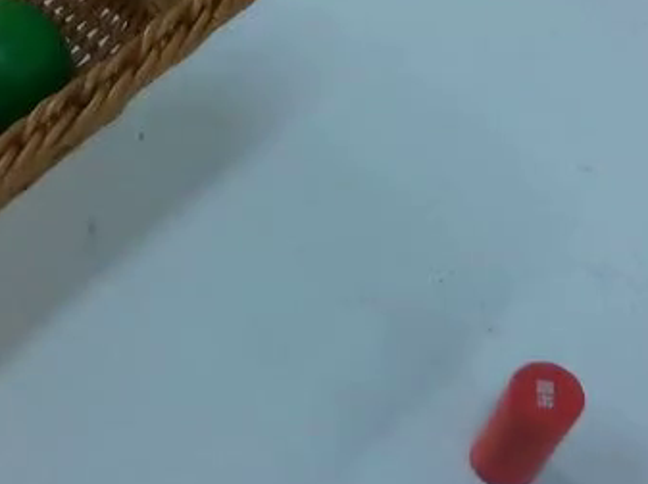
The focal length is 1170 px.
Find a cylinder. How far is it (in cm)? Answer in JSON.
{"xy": [529, 425], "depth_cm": 44.7}
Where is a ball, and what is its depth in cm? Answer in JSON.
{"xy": [4, 62], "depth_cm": 45.7}
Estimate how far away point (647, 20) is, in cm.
64.3
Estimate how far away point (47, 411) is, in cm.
50.0
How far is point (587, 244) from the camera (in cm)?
56.2
